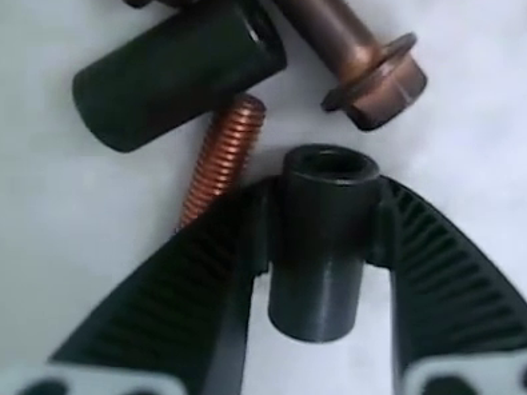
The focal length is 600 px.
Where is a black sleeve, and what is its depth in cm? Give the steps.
Location: (319, 259)
Edge pixels: (296, 338), (339, 147)
Size in pixels = √((339 - 296)² + (338 - 147)²) = 196 px
Physical size ≈ 3.7 cm
Depth = focal length × physical size / size in pixels = 600 × 3.7 / 196 = 11.3 cm
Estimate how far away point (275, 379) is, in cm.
13.7
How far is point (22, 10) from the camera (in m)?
0.113
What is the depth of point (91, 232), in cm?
12.7
